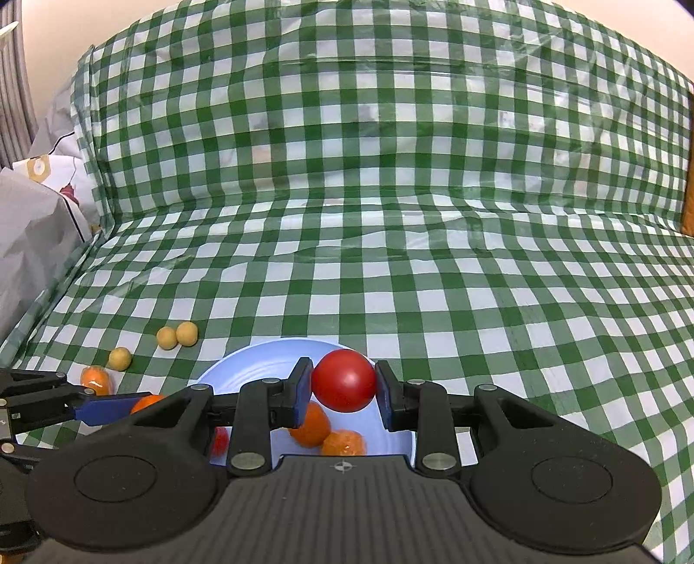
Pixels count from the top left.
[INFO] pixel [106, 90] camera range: 415 mm.
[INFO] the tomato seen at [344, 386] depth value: 128 mm.
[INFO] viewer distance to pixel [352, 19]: 388 mm.
